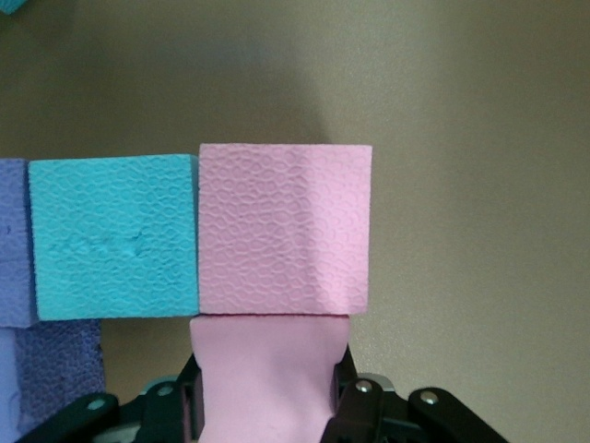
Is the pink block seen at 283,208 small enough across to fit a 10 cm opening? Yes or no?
Yes.
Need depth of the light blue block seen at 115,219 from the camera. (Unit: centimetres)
12.7 cm.
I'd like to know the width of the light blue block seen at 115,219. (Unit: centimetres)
5.8 cm.
